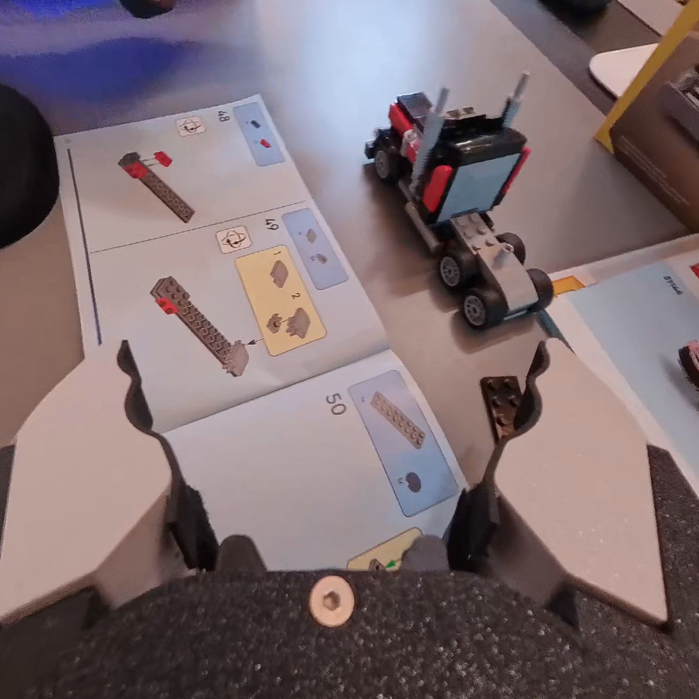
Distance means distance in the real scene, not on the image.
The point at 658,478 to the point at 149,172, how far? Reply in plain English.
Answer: Estimated: 25.2 centimetres.
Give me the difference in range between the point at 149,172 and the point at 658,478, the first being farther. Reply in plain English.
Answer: 13.2 centimetres.
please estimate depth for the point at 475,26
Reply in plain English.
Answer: It's roughly 31.4 centimetres from the lens.
